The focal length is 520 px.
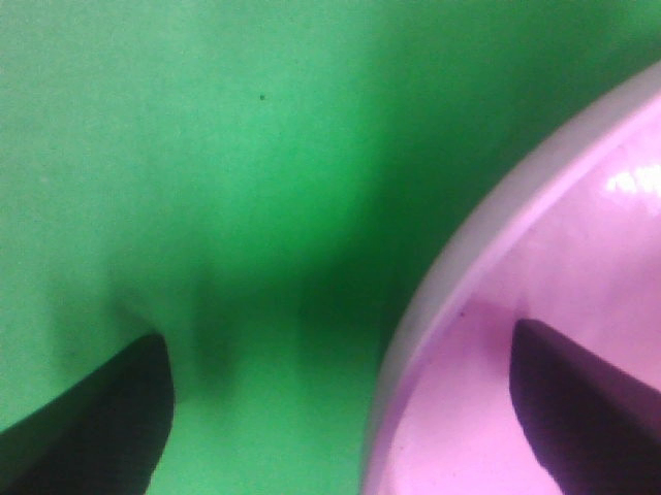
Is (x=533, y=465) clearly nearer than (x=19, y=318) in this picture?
No

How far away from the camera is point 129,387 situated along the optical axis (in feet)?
0.351

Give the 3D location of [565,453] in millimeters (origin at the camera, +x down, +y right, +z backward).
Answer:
(42, 44, -98)

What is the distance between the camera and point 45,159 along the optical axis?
0.332 feet

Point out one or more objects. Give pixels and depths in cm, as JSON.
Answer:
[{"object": "pink plate", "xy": [537, 249], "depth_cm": 11.2}, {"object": "green counter", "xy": [208, 155], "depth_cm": 10.4}]

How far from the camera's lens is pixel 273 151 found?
10.6 centimetres

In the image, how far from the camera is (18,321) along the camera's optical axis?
4.35 inches

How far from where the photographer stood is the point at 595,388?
0.300 ft

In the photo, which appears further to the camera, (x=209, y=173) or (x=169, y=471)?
(x=169, y=471)

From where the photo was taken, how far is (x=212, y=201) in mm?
107

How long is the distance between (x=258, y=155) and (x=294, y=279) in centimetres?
2.9

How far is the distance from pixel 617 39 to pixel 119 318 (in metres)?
0.120

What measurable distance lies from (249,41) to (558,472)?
0.102 meters

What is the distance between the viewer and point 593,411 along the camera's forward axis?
0.090 m

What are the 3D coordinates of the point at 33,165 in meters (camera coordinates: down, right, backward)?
(-0.012, -0.058, -0.101)

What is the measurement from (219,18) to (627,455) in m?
0.101

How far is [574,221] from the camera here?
0.111 m
